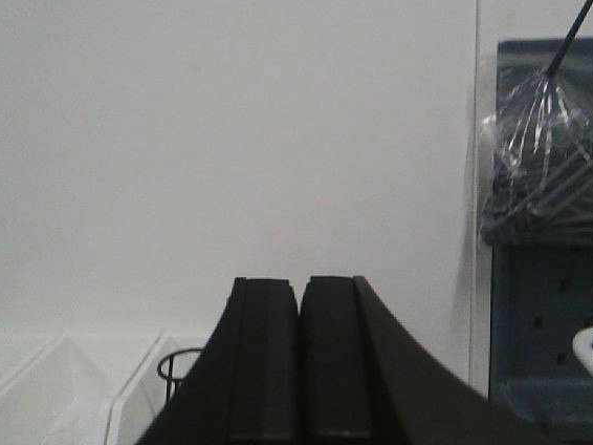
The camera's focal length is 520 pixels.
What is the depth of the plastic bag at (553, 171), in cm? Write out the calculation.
Physical span ≈ 23.4 cm
Opposite edges: (551, 244), (558, 71)
Span in pixels = √((558 − 551)² + (244 − 71)²) = 173 px
Distance = focal length × physical span / span in pixels = 520 × 23.4 / 173 = 70.3 cm
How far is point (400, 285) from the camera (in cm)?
78.4
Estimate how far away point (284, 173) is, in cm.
76.8
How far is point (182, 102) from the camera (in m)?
0.760
